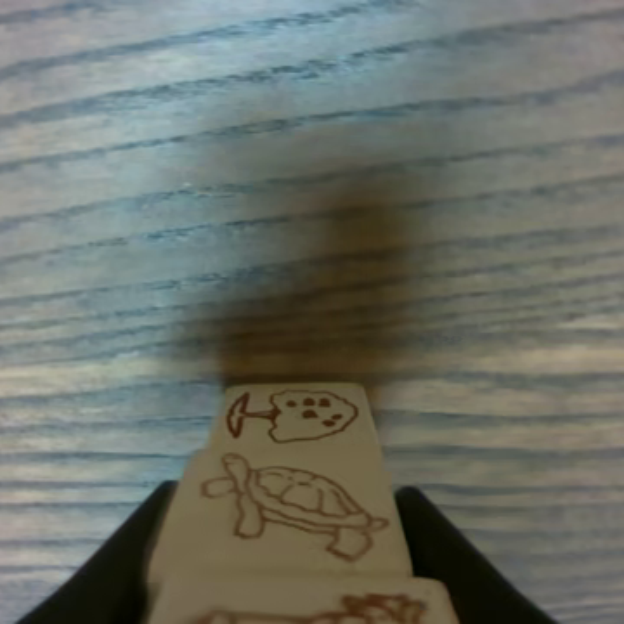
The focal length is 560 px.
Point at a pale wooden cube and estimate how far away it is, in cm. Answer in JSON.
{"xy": [198, 598], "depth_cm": 5.8}
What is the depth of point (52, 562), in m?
0.13
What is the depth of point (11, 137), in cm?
10.7
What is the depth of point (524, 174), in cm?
11.0
